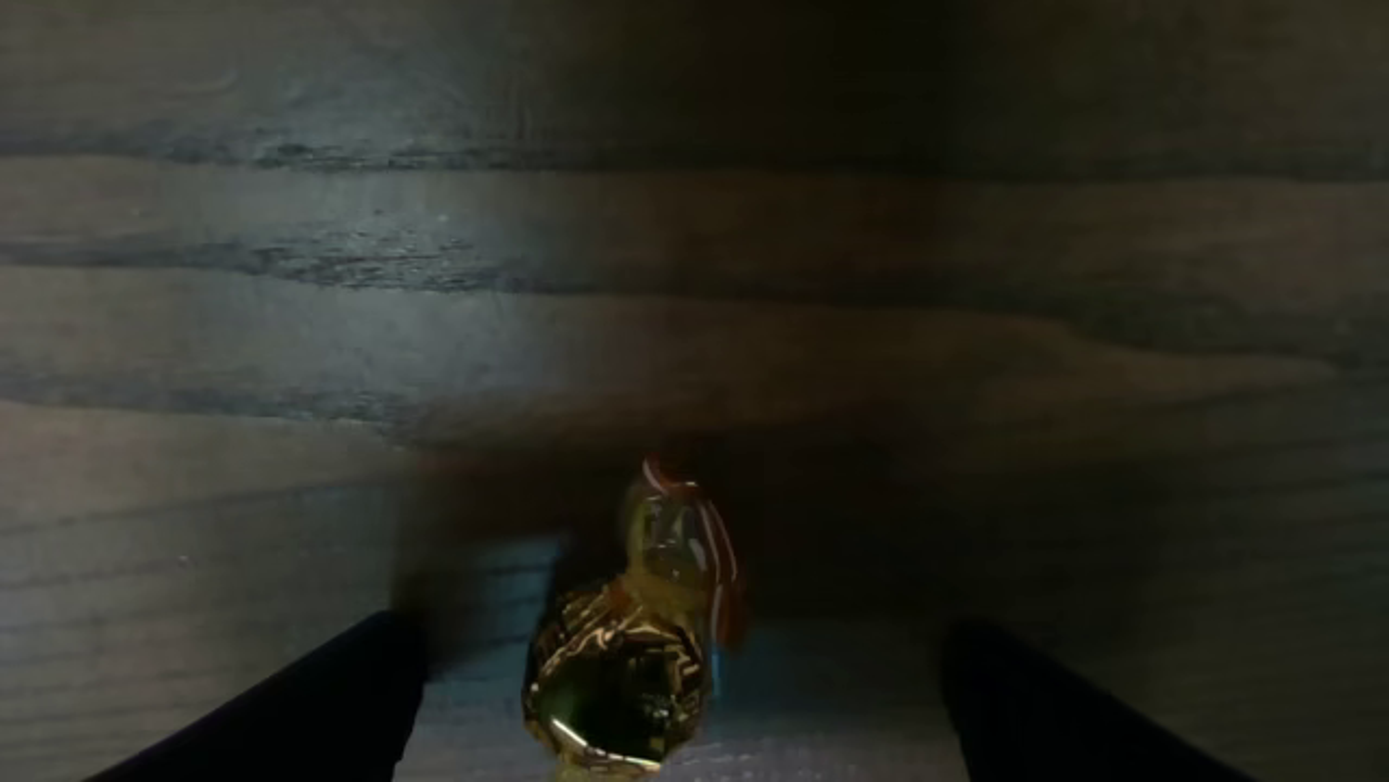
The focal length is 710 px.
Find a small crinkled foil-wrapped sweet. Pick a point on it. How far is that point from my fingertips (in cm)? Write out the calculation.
Where the fingertips would meet: at (693, 616), depth ≈ 9.9 cm
Small crinkled foil-wrapped sweet: at (634, 633), depth ≈ 8.4 cm
Ahead = object depth − fingertip depth = 8.4 − 9.9 = -1.5 cm
Right of the fingertips ≈ -0.7 cm
Down from the fingertips ≈ -0.3 cm
Total distance = √(ahead² + right² + down²) = √((-1.5)² + (-0.7)² + (-0.3)²) = 1.7 cm
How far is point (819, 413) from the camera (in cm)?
8.9
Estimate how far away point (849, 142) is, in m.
0.08
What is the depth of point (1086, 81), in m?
0.08
